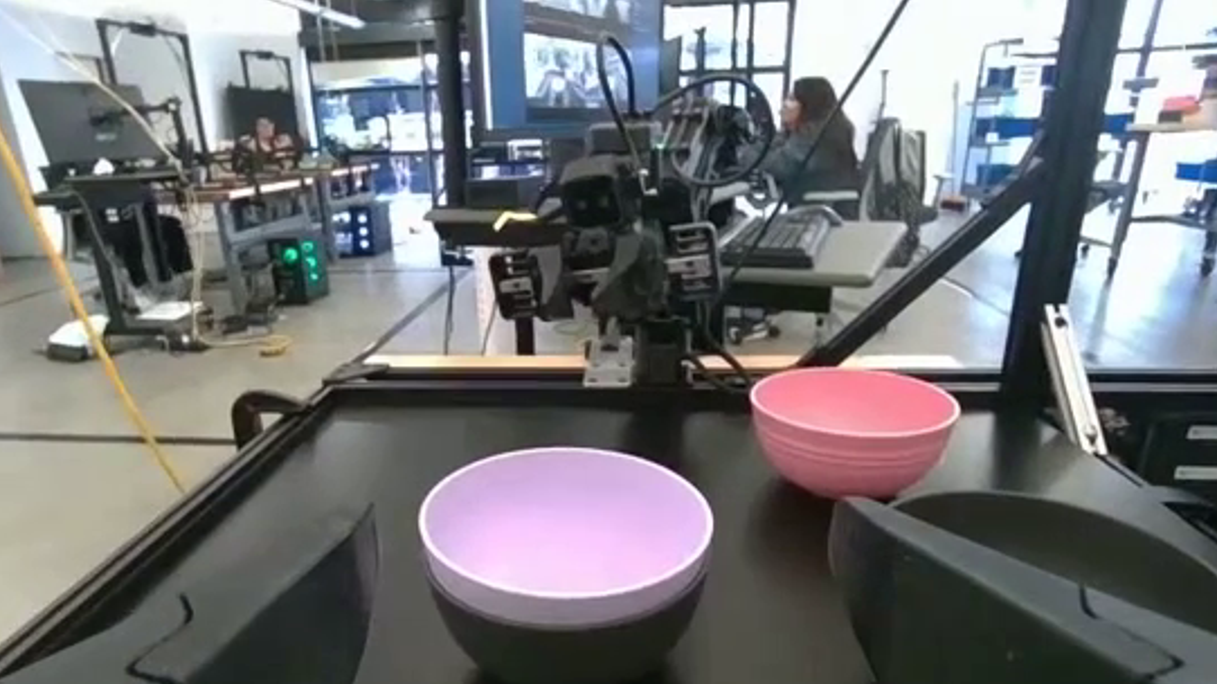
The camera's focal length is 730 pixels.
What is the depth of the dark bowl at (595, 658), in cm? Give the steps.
Real size ≈ 11.2 cm
Opposite edges: (454, 636), (683, 631)
Size in pixels = √((683 - 454)² + (636 - 631)²) = 229 px
Distance from the camera = focal length × real size / size in pixels = 730 × 11.2 / 229 = 35.7 cm
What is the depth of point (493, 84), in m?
1.18
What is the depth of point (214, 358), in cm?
386.3
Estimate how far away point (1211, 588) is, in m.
0.32
